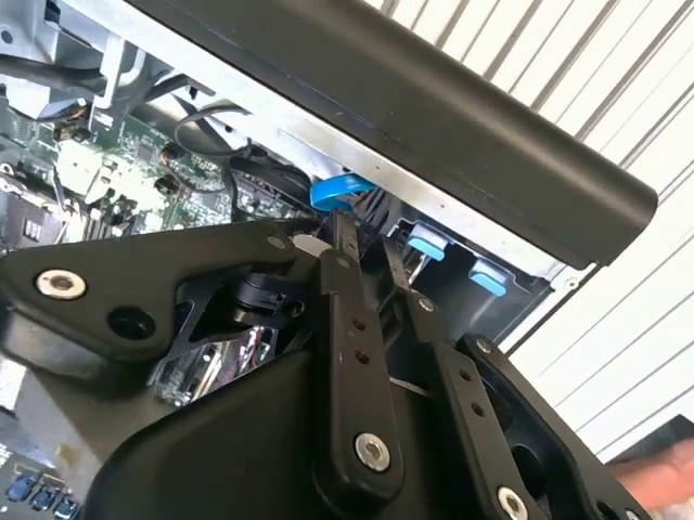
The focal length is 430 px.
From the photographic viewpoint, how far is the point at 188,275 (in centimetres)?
8.5

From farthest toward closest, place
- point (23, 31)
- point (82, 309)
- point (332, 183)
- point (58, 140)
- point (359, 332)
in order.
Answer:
point (58, 140)
point (23, 31)
point (332, 183)
point (359, 332)
point (82, 309)

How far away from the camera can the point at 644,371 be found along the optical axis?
0.381m

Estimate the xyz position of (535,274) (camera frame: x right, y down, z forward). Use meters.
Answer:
(0.075, 0.006, 0.169)

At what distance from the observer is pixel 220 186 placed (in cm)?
33.3

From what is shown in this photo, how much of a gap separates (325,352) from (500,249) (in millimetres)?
106

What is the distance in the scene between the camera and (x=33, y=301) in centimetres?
6.3

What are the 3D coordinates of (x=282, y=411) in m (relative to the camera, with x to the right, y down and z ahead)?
(-0.011, 0.026, 0.074)

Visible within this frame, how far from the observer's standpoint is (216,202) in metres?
0.340

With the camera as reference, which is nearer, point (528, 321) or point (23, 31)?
point (528, 321)

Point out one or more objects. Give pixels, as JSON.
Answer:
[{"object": "flat blue wire", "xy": [334, 194]}]

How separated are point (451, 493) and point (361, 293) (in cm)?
5.3

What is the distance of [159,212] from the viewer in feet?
1.155

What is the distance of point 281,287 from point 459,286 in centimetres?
16.4

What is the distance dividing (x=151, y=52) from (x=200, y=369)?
0.338 m

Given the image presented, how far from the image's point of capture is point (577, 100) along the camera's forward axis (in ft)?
0.941

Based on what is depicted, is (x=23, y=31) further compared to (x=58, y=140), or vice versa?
(x=58, y=140)

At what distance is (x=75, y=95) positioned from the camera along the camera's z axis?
25.1 cm
